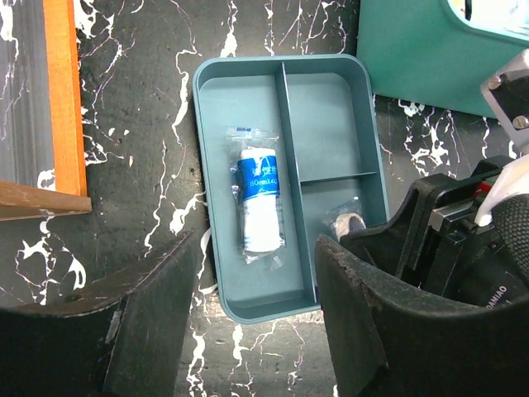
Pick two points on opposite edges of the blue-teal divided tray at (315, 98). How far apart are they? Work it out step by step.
True size ~ 21.3 cm
Edges: (278, 56), (310, 309)
Size in the image = sqrt((310 - 278)**2 + (309 - 56)**2) = 255 px
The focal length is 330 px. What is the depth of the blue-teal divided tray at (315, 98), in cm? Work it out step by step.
Distance from the camera = focal length * true size / size in the image = 330 * 21.3 / 255 = 27.6 cm
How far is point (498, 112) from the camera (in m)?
0.141
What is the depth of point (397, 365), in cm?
6.1
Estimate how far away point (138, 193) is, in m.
0.269
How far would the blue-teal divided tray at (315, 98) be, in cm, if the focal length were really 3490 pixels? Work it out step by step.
Distance from the camera = focal length * true size / size in the image = 3490 * 21.3 / 255 = 291.5 cm
